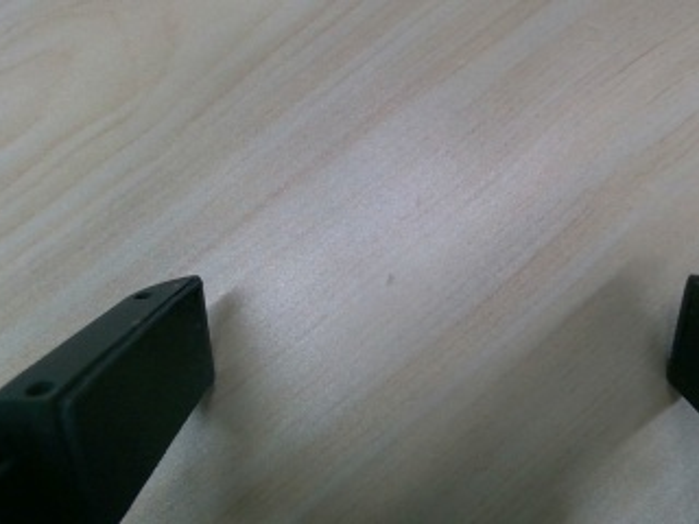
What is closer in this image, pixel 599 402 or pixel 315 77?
pixel 599 402

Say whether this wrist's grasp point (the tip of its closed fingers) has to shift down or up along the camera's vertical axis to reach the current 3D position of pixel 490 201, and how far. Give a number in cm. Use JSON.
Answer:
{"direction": "up", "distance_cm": 2.1}

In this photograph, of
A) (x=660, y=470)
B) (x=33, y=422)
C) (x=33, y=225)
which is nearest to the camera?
(x=33, y=422)

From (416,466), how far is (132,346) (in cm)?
5.8

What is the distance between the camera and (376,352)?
98 millimetres

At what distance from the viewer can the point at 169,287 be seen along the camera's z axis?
3.24 inches

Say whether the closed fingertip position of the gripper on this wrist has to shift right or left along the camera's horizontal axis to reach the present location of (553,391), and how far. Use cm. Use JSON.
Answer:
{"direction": "right", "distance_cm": 2.1}

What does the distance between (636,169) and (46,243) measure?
0.132 m

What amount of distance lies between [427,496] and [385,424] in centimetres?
1.6

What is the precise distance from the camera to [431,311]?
0.099 m

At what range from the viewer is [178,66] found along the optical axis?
0.385 feet

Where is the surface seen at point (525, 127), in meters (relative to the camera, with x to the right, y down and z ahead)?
(0.041, -0.031, 0.106)

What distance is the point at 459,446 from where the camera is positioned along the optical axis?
3.65 inches

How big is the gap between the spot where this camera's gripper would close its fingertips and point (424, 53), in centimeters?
5.8

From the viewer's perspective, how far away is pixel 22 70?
0.395 feet

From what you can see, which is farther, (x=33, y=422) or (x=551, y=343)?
(x=551, y=343)

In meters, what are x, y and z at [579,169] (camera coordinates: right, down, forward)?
(0.052, -0.021, 0.103)

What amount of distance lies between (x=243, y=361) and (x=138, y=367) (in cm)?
3.4

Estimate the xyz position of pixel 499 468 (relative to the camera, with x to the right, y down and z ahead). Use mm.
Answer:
(30, 41, 91)

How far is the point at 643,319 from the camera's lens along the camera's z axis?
0.309 feet

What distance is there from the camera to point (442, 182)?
10.5 cm

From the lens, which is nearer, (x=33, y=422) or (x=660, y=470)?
(x=33, y=422)

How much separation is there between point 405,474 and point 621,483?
0.043 meters

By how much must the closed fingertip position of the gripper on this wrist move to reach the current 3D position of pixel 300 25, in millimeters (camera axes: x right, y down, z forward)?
(-32, -66, 5)

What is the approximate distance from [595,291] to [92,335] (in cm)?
9.2

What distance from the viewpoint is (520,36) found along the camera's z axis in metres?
0.111

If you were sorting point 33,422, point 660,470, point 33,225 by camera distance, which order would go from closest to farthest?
point 33,422 < point 660,470 < point 33,225
